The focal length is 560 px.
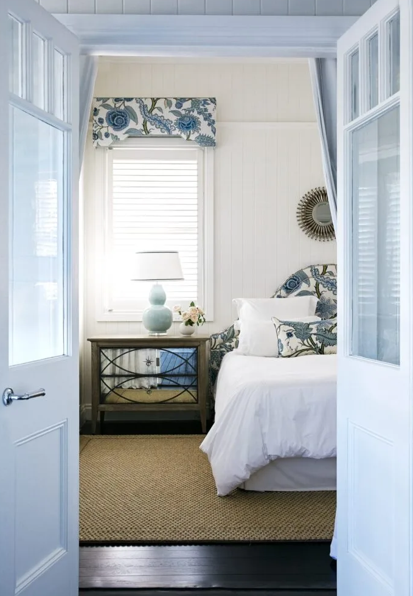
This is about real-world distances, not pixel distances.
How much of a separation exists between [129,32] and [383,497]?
209cm

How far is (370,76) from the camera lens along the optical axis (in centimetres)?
208

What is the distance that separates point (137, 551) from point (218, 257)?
3162 mm

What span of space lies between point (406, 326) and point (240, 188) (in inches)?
148

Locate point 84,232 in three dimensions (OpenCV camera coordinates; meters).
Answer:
(-1.16, -0.63, 5.31)

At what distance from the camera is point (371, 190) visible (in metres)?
2.11

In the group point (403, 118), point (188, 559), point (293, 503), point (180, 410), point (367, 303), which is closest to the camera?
point (403, 118)

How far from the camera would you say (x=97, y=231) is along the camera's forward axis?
530 cm

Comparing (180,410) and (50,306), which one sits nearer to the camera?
(50,306)

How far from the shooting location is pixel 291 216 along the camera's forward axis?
5.36 m

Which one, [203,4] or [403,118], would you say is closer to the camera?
[403,118]

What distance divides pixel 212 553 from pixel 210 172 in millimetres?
3578

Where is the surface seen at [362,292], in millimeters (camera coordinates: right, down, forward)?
(608, -20, 2177)

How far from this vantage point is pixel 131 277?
4958 millimetres

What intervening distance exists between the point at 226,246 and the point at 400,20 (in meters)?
3.60

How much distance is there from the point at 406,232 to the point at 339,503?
1.17 m

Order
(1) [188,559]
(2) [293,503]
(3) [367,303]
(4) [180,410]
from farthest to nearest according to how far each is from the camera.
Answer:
1. (4) [180,410]
2. (2) [293,503]
3. (1) [188,559]
4. (3) [367,303]

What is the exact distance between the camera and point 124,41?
2403 millimetres

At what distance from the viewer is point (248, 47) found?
2.44m

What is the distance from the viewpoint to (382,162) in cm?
203

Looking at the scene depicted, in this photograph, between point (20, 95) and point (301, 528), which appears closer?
point (20, 95)

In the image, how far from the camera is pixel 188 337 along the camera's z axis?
490 centimetres

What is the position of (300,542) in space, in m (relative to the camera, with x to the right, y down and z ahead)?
(0.46, 1.20, 2.75)
